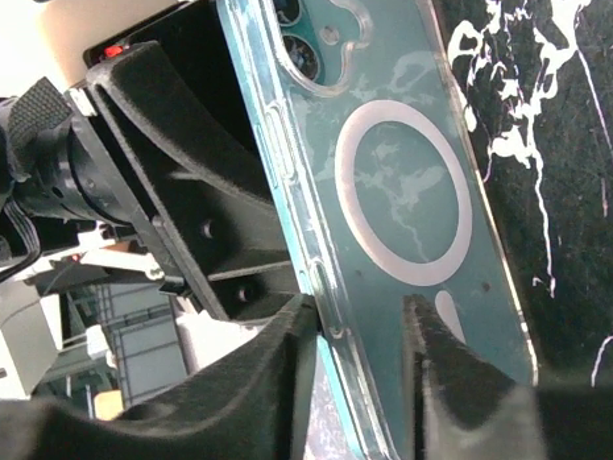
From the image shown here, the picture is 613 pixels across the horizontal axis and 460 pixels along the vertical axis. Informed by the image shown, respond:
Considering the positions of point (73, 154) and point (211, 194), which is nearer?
point (211, 194)

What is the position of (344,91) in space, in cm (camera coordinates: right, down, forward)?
(1.1, -4.0, 16.4)

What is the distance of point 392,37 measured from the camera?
0.587 ft

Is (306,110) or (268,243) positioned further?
(268,243)

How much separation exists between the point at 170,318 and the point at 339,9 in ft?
9.38

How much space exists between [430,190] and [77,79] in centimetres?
11.5

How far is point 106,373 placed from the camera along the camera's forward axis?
307.8cm

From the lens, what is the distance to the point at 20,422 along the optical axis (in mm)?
42

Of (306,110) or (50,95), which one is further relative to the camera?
(50,95)

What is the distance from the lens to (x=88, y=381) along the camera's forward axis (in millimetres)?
3058

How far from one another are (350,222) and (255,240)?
53 mm

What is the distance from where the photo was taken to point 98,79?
168 millimetres

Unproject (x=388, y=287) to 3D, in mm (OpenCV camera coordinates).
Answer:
(23, 16, 158)

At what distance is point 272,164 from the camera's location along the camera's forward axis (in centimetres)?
15.8

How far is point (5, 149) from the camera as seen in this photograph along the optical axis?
0.23m

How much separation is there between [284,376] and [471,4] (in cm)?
12.4

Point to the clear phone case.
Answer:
[269, 125]

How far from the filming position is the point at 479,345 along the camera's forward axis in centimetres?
17.0
